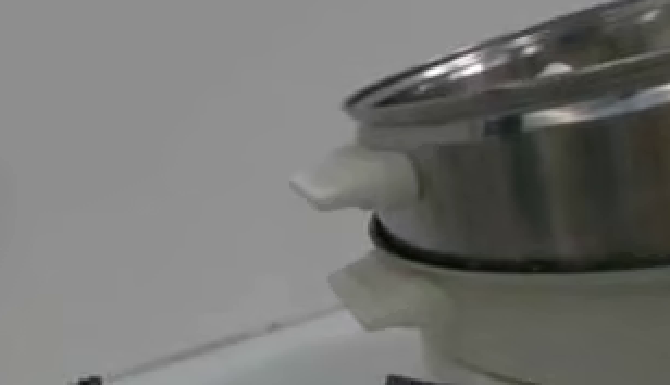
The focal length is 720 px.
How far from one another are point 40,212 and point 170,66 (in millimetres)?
186

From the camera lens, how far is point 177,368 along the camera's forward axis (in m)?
0.666

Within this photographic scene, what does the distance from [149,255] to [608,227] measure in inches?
19.28

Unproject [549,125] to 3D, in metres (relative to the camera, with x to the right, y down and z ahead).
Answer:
(0.075, -0.024, 0.273)

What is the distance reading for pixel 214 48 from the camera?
0.656 meters

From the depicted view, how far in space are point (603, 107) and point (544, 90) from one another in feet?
0.067

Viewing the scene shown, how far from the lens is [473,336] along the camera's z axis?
0.331m

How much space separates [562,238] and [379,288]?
0.331 feet

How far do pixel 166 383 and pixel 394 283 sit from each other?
366 millimetres

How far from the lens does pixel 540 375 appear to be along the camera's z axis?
1.036ft

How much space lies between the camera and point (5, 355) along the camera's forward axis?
26.04 inches

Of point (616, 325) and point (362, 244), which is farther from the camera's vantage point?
point (362, 244)

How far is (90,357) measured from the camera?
2.233 ft

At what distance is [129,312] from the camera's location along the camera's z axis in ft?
2.235

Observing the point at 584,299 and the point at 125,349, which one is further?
the point at 125,349

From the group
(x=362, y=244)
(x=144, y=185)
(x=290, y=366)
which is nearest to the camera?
(x=290, y=366)

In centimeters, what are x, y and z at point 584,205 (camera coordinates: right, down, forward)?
(8.8, 0.5, 27.6)

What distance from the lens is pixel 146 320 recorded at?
2.251ft

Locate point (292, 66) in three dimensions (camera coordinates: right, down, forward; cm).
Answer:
(-4.2, -11.7, 67.5)

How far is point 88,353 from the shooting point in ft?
2.228

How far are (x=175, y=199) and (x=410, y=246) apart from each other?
1.225 ft

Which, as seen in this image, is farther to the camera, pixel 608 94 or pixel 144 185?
pixel 144 185

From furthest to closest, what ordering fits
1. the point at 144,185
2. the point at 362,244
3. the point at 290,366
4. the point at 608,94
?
the point at 362,244, the point at 144,185, the point at 290,366, the point at 608,94
